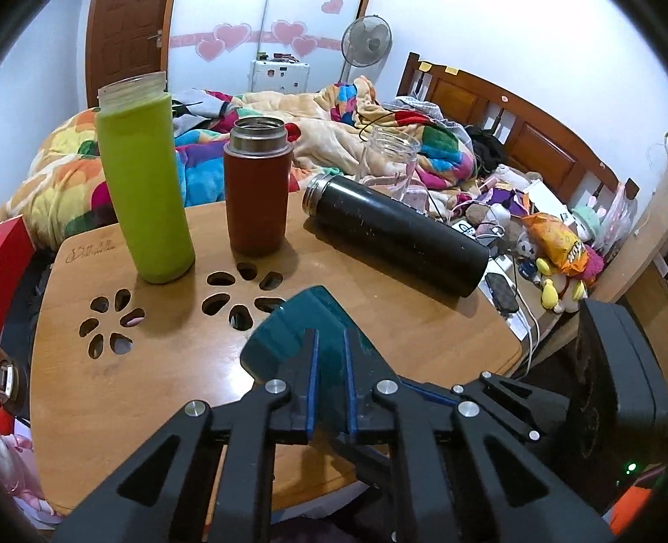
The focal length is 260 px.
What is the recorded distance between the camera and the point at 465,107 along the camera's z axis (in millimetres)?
1067

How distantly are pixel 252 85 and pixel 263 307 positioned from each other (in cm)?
177.5

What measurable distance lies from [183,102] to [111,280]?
71.5 centimetres

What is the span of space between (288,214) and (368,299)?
0.15 metres

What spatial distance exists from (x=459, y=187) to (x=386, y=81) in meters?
1.34

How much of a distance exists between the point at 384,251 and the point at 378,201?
0.05m

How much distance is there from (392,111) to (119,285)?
2.829 feet

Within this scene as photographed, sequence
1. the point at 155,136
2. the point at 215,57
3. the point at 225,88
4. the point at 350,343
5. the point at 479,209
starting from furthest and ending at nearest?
1. the point at 225,88
2. the point at 215,57
3. the point at 479,209
4. the point at 155,136
5. the point at 350,343

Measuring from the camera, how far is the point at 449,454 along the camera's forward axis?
2.34 inches

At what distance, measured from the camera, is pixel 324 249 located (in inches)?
11.29

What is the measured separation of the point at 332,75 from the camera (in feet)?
5.87

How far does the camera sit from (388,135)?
28.3 cm

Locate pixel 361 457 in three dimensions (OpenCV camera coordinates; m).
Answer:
(0.014, 0.093, 0.108)

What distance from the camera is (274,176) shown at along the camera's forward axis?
8.02 inches

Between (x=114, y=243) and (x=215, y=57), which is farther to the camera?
(x=215, y=57)

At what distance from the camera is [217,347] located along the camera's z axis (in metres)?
0.19

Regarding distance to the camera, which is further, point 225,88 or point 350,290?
point 225,88

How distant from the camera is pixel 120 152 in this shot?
0.388ft

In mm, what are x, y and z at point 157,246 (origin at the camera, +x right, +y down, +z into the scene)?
(-148, -20, 186)

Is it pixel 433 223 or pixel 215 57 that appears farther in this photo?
pixel 215 57

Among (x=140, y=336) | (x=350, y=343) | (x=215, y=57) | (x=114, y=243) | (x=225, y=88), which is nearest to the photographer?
(x=350, y=343)

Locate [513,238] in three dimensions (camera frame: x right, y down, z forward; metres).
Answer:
(0.590, -0.108, 0.721)

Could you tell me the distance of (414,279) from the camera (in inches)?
11.15
